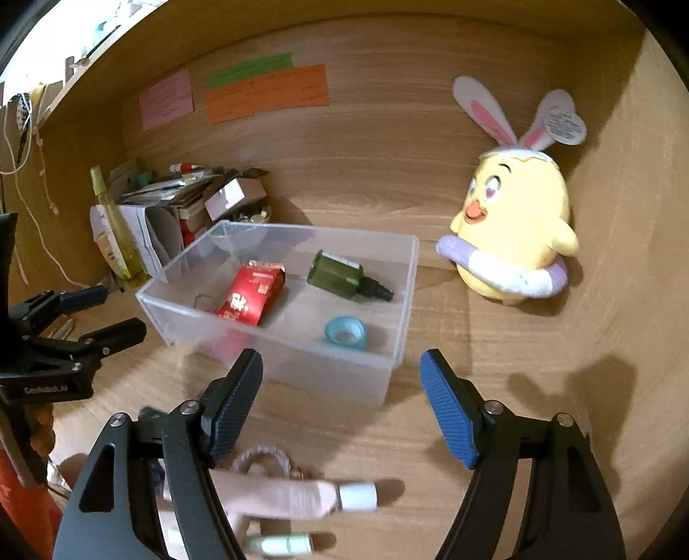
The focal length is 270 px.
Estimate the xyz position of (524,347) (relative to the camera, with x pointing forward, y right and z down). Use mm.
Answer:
(232, 192, 70)

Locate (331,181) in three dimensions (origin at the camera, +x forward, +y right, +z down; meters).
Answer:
(0.384, -0.019, -0.149)

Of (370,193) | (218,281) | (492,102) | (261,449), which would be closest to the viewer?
(261,449)

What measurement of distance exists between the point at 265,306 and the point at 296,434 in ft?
0.48

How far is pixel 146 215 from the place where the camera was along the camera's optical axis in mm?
287

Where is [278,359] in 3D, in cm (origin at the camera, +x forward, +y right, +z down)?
(19.1, -5.0, 6.0)

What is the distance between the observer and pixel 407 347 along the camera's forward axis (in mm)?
249

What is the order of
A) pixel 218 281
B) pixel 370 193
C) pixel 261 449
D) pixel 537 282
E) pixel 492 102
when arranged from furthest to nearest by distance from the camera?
pixel 370 193, pixel 218 281, pixel 492 102, pixel 537 282, pixel 261 449

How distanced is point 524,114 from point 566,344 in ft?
0.97

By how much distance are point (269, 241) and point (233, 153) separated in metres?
0.19

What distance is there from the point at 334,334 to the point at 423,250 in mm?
219

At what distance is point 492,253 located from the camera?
0.23 metres

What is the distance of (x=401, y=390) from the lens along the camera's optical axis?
21.2 cm

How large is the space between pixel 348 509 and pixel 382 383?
93mm

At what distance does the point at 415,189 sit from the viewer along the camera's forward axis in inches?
14.32

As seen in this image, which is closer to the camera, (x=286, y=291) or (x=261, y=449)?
(x=261, y=449)

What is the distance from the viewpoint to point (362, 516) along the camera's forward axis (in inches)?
5.06

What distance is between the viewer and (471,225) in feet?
0.85

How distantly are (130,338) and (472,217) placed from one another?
326mm

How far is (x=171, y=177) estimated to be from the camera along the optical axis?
0.39 meters

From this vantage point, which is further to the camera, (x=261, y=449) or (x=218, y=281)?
(x=218, y=281)

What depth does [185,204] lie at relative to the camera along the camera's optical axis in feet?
1.08

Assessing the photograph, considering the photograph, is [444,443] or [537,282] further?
[537,282]
